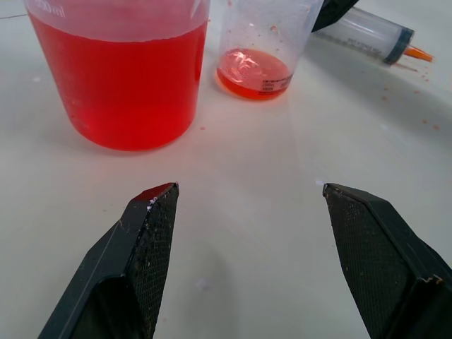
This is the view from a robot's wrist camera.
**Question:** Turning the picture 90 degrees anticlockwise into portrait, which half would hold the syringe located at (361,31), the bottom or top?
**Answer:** top

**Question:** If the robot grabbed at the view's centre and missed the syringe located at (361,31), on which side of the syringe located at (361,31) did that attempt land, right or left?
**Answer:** left

